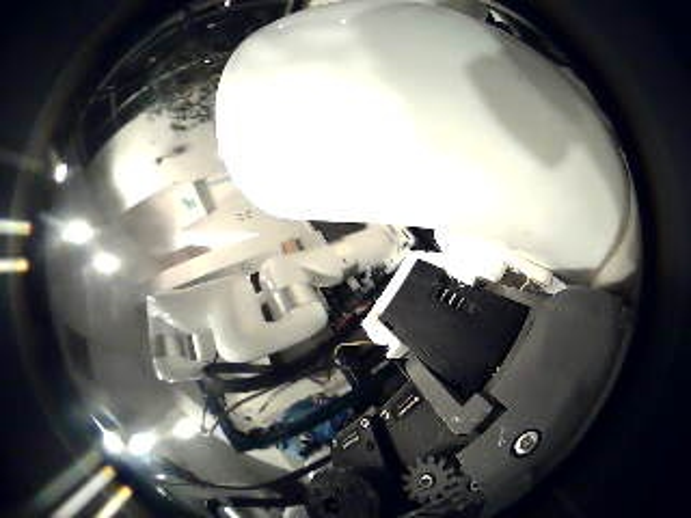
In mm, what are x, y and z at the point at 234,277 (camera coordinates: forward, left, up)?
(276, 211, -42)

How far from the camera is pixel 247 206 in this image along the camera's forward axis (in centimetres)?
296.5

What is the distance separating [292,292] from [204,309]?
0.157 meters

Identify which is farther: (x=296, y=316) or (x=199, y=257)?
(x=199, y=257)

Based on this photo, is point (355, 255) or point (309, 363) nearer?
point (309, 363)

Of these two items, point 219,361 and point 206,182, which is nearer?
point 219,361

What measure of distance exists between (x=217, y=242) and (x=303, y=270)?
129.80 inches

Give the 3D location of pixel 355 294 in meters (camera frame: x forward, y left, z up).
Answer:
(0.569, -0.036, -0.137)

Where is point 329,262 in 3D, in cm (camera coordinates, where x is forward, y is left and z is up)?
(33.4, 3.2, -1.4)

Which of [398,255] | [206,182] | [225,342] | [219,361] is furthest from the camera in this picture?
[206,182]

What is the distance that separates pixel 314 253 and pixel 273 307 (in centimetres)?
13.2

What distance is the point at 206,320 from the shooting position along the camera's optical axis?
210 millimetres

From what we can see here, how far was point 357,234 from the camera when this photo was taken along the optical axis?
398mm

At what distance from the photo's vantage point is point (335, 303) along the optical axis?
0.552 metres

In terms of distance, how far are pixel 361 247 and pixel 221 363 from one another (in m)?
0.401

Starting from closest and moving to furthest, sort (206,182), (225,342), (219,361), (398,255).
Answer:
(225,342)
(219,361)
(398,255)
(206,182)

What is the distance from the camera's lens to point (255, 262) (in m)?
2.614

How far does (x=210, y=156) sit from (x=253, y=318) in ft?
9.745

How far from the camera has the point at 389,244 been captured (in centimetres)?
40.5

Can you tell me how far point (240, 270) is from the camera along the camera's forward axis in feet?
8.428

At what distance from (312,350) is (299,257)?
0.583 feet

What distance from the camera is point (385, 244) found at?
401 millimetres

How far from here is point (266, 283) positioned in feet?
0.952
